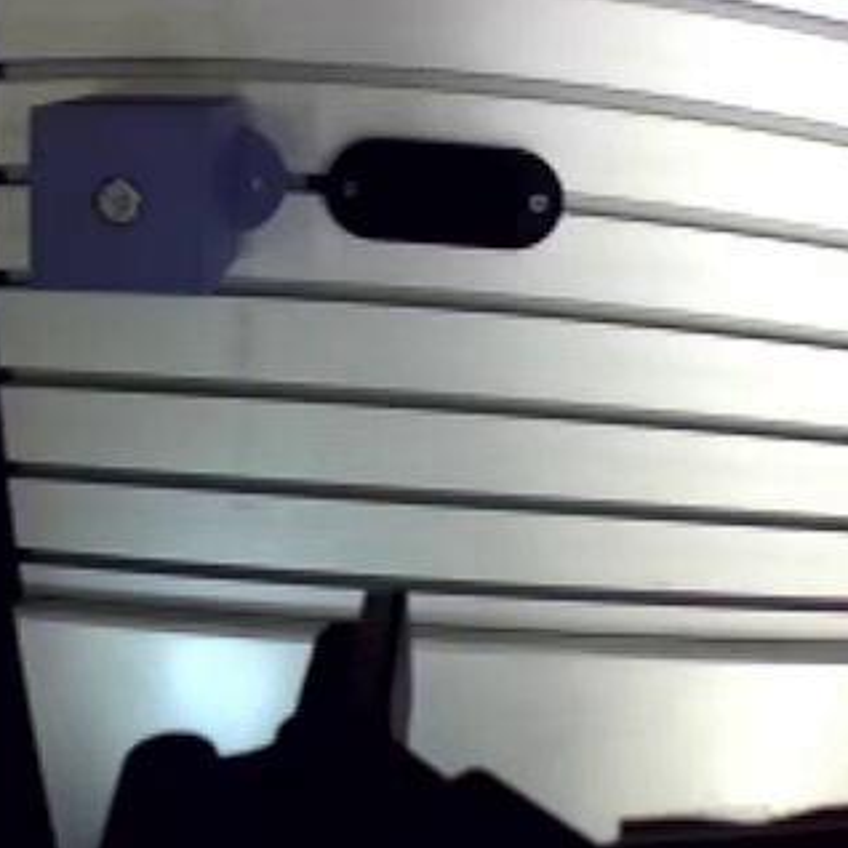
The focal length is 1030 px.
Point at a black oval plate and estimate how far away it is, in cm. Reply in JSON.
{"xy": [433, 190], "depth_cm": 42.9}
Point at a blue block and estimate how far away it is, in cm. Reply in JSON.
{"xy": [134, 201], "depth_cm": 36.8}
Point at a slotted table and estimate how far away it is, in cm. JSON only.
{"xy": [689, 433], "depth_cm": 49.9}
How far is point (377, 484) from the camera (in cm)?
50.2
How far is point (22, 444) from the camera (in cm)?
48.2
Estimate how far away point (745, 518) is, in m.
0.525
